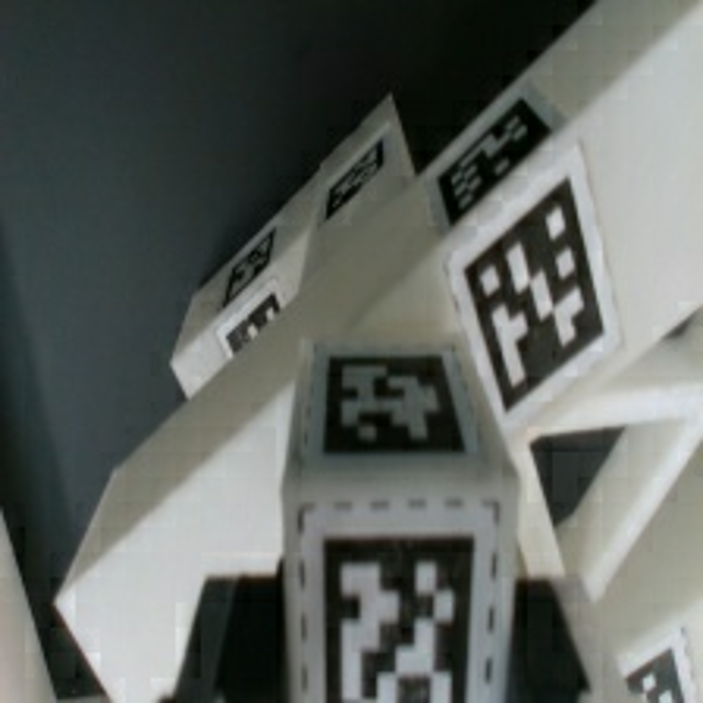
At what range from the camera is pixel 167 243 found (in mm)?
198

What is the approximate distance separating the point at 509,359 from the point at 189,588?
75mm

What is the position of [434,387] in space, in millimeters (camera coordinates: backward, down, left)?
(-76, 4, -12)

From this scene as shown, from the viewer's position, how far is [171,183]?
0.192m

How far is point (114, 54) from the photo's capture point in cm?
18.1

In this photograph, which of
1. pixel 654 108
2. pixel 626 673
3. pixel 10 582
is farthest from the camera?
pixel 10 582

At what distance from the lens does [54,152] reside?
190 mm

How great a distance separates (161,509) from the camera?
10.6cm

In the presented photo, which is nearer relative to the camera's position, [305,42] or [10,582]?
[305,42]

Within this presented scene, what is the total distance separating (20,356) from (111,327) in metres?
0.042

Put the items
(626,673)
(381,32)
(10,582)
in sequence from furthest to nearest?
(10,582), (381,32), (626,673)

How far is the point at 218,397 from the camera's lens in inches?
4.61

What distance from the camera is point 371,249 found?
0.352 ft

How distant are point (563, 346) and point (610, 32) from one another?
0.035 meters

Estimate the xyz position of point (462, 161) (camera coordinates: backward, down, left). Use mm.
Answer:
(-105, -22, -23)

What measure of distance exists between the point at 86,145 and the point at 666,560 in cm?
20.5

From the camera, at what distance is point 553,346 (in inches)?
3.71

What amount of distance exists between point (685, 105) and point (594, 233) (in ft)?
0.059

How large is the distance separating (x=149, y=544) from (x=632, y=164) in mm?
104

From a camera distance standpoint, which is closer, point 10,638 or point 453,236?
point 453,236

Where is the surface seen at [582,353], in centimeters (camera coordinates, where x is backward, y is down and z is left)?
(-9.5, 0.1, -4.3)

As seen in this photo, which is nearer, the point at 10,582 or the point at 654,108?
the point at 654,108

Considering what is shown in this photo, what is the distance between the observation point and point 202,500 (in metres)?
0.106
